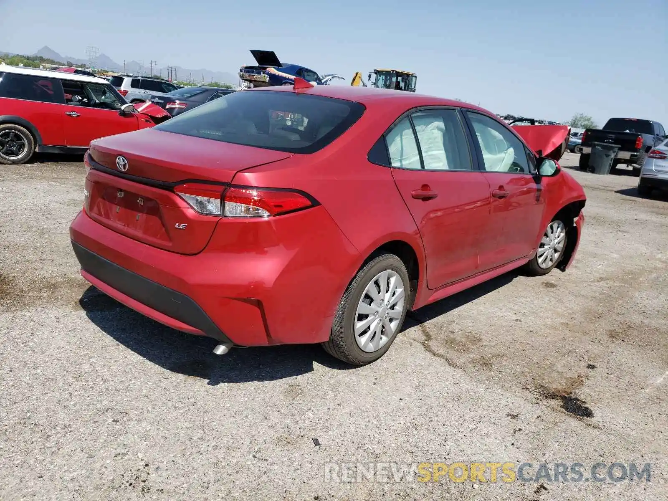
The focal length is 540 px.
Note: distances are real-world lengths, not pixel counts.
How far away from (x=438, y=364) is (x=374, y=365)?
43cm

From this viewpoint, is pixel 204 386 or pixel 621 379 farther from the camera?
pixel 621 379

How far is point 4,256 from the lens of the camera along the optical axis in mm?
4570

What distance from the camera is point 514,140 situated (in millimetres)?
4605

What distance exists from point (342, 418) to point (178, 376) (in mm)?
956

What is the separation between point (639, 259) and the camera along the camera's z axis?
6.68 meters

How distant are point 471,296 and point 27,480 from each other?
145 inches

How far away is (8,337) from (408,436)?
2.43m

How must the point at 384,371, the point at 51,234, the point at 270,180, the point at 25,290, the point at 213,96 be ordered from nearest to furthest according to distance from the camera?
1. the point at 270,180
2. the point at 384,371
3. the point at 25,290
4. the point at 51,234
5. the point at 213,96

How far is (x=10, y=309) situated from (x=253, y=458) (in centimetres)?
221

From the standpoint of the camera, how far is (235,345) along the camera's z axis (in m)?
2.77

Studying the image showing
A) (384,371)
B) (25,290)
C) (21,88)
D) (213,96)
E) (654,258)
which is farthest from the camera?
(213,96)

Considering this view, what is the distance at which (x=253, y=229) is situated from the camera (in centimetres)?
255

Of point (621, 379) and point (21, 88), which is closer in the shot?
point (621, 379)

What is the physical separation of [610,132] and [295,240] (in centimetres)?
1787

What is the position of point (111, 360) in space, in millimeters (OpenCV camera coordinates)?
(-1284, 633, 3127)

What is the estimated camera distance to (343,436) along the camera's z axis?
2.67m

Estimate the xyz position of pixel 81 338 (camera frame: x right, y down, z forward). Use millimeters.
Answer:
(-1552, 543, 3330)

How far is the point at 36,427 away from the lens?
2.49 m

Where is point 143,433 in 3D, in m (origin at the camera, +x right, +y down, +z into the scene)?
(-0.89, 0.85, 2.53)

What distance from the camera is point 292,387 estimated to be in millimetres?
3061

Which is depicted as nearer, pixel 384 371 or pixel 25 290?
pixel 384 371

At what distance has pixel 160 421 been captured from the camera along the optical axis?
8.63 feet
